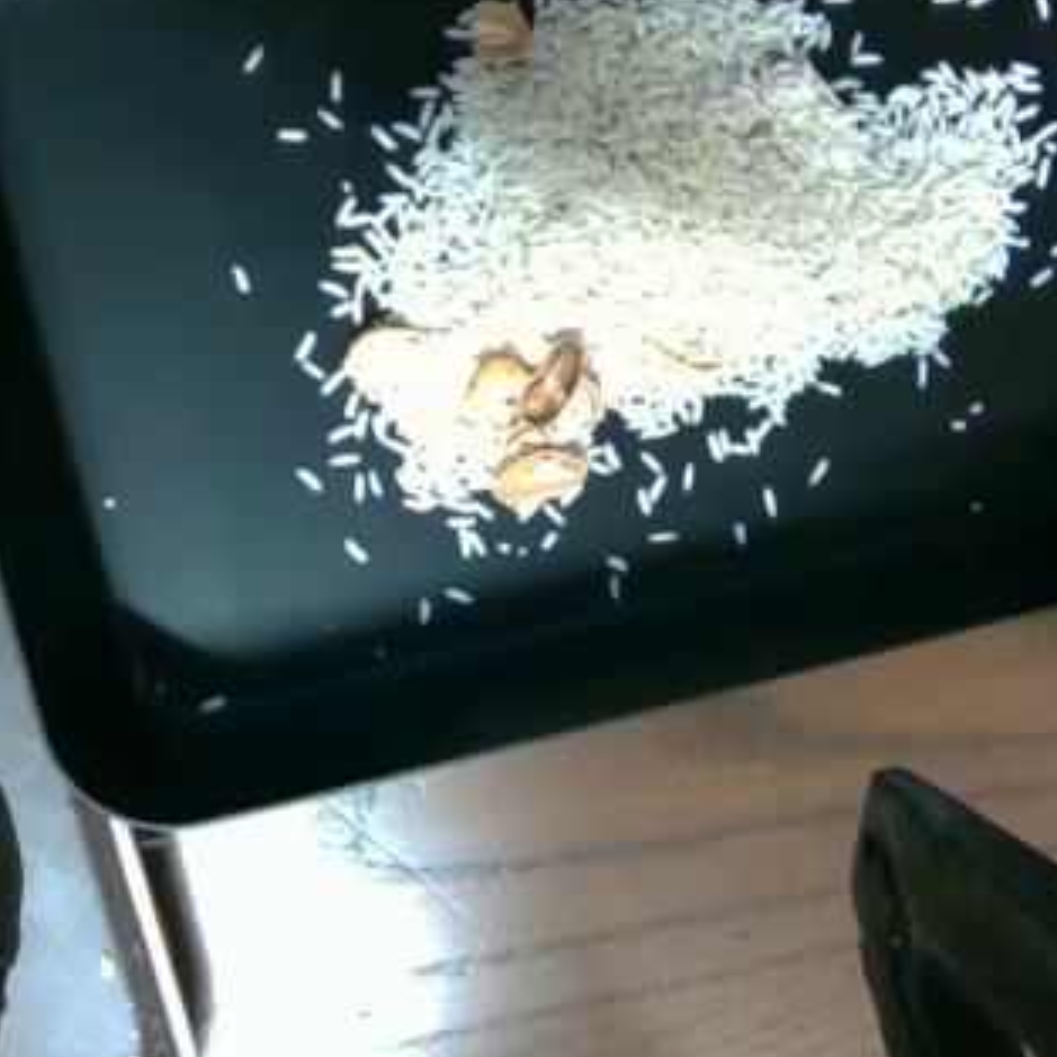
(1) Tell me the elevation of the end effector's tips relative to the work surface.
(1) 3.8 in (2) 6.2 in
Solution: 2
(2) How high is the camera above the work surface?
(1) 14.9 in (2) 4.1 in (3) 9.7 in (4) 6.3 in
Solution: 3
